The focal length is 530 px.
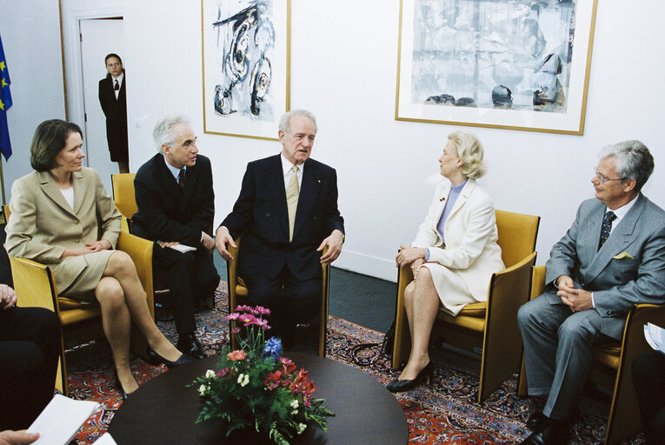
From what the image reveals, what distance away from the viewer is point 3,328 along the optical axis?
2.40m

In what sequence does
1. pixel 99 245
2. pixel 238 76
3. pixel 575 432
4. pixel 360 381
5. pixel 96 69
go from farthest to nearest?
pixel 96 69 → pixel 238 76 → pixel 99 245 → pixel 575 432 → pixel 360 381

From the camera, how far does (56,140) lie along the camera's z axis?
2912mm

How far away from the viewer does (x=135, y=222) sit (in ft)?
11.5

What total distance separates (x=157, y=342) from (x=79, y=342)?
1.57 feet

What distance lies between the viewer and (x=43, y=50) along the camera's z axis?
7.29 meters

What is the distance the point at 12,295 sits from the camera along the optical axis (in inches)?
95.7

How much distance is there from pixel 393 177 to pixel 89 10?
16.8 feet

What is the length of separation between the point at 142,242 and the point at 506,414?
2204 millimetres

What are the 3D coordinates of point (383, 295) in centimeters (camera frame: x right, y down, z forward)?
(43, 61, 442)

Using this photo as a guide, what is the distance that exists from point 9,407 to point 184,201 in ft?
5.39

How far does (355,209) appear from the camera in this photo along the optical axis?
16.2ft

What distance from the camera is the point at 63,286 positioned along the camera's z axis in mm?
2805

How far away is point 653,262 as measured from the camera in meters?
2.47

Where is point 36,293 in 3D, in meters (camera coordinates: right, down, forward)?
(-1.53, 0.37, 2.75)

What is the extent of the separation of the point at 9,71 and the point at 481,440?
745cm

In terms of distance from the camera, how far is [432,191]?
4.39 meters

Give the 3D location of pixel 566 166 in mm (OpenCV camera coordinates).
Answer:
(1622, -389, 3701)

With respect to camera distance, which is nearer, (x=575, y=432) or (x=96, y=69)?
(x=575, y=432)

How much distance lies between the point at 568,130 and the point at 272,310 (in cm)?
232

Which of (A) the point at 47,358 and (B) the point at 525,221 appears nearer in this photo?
(A) the point at 47,358

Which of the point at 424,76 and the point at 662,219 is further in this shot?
the point at 424,76

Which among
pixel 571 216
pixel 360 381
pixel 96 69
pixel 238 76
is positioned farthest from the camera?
pixel 96 69
